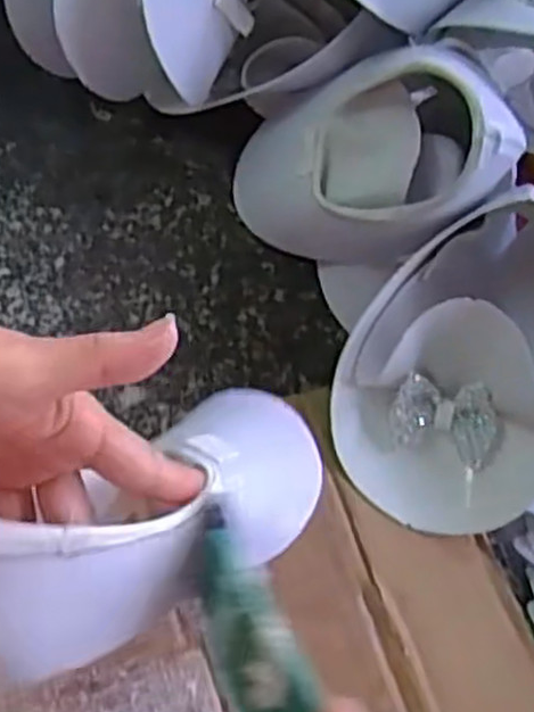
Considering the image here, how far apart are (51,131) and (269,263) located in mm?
152

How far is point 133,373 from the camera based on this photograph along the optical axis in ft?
0.890

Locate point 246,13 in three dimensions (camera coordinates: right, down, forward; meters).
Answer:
(-0.011, -0.185, 0.450)

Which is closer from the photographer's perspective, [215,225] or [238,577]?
[238,577]

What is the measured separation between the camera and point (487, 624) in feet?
1.320

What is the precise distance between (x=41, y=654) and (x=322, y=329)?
0.231 meters

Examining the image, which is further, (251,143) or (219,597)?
(251,143)

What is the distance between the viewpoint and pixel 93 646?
0.986 feet

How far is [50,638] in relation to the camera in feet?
0.953

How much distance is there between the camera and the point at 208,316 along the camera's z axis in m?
0.455

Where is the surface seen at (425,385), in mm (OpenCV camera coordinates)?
(76, 13, 420)

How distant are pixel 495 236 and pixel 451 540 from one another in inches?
6.28

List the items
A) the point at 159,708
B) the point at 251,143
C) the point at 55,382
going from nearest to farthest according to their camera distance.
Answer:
1. the point at 55,382
2. the point at 159,708
3. the point at 251,143

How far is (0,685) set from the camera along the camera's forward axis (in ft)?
1.212

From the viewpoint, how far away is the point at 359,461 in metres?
0.419

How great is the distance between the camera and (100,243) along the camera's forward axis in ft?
1.517

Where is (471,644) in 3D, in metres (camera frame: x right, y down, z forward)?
(0.091, 0.128, 0.399)

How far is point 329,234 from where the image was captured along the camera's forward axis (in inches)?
17.45

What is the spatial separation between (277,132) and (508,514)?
23.5cm

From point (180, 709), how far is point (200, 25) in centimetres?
33.4

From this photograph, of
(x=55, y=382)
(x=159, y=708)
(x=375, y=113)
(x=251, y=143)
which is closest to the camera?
(x=55, y=382)

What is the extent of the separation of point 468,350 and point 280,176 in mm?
138

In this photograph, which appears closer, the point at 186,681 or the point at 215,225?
the point at 186,681
